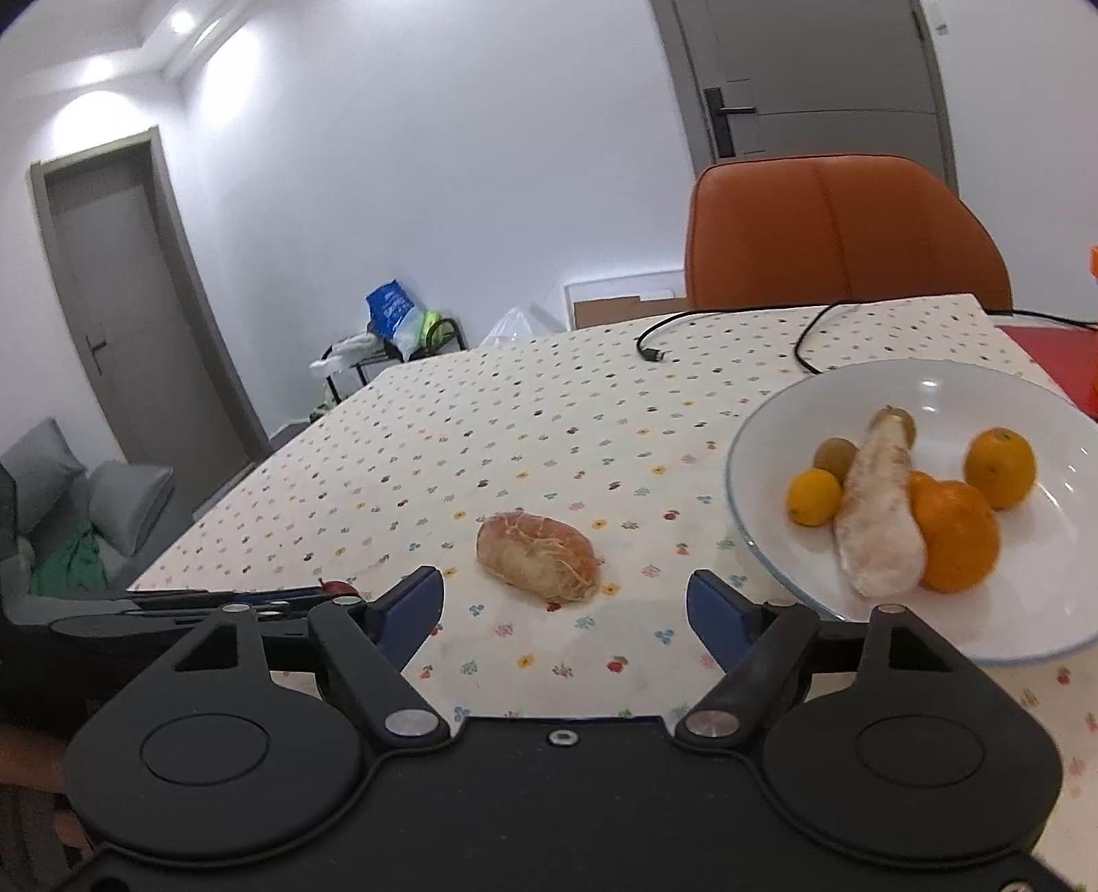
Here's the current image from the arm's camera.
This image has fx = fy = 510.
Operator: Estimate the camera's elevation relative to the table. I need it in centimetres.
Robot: About 15.9 centimetres
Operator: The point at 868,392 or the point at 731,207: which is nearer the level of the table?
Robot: The point at 868,392
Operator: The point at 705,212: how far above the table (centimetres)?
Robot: About 9.6 centimetres
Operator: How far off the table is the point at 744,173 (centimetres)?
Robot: About 13.5 centimetres
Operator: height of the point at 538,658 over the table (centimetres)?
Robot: About 0.0 centimetres
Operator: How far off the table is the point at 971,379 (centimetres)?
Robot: About 3.3 centimetres
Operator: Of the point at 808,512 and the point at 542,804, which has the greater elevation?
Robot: The point at 542,804
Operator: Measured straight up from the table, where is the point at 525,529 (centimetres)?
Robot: About 1.8 centimetres
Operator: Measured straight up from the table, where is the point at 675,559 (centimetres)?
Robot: About 0.0 centimetres
